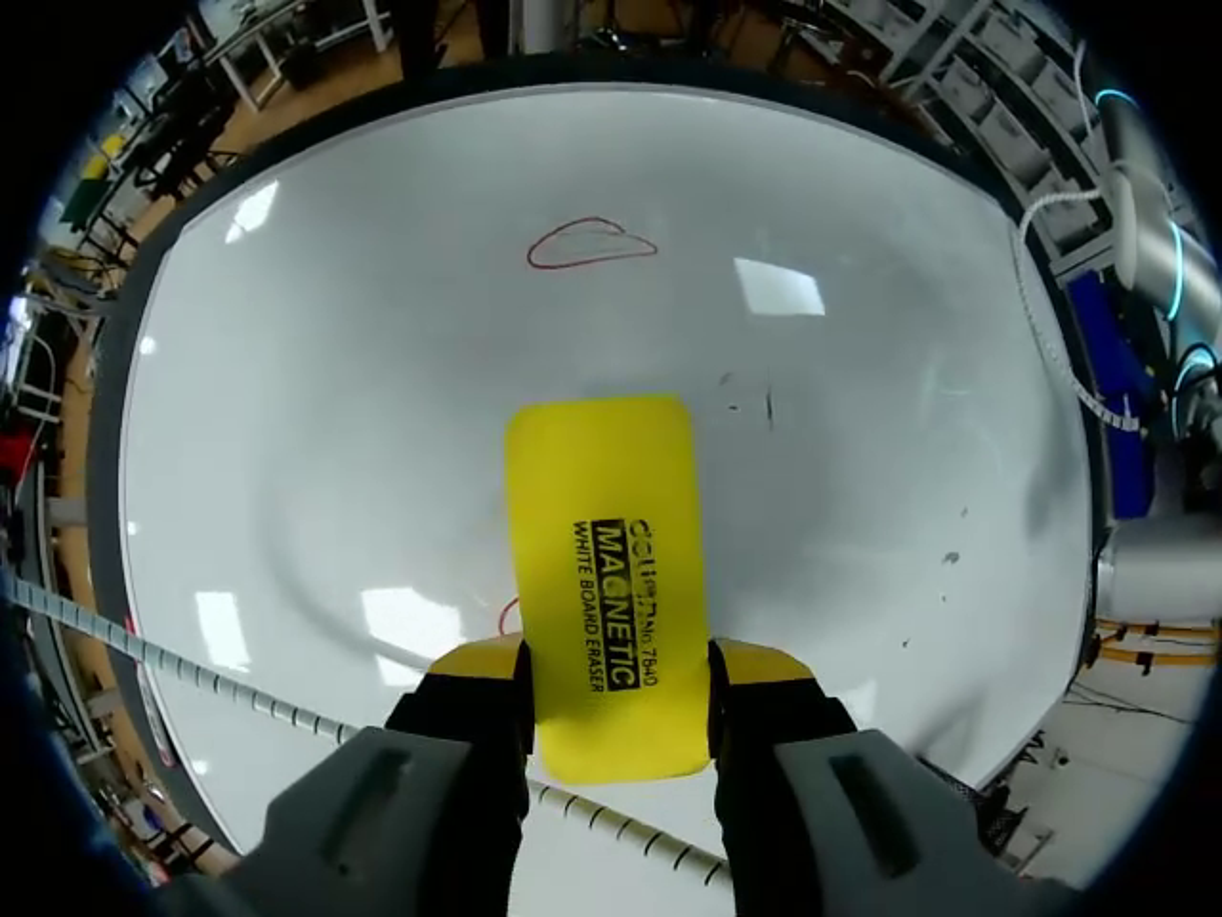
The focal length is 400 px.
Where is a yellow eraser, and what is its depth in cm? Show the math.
Pixel: (600, 472)
Opposite edges: (520, 597), (701, 584)
Size in the image = sqrt((701 - 520)^2 + (597 - 584)^2) = 181 px
Physical size ≈ 4.5 cm
Depth = focal length * physical size / size in the image = 400 * 4.5 / 181 = 9.9 cm
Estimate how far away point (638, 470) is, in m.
0.100
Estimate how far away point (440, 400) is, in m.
0.149
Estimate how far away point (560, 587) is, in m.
0.095
